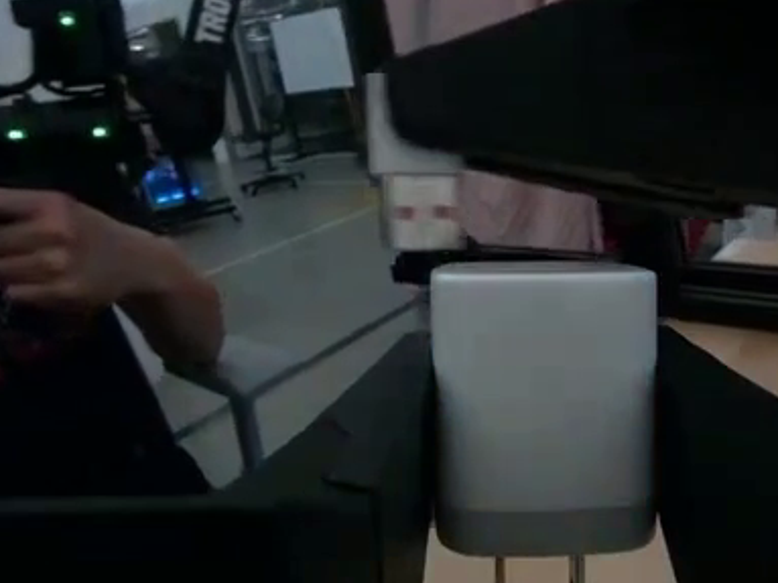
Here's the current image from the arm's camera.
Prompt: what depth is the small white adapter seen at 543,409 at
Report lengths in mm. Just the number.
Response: 86

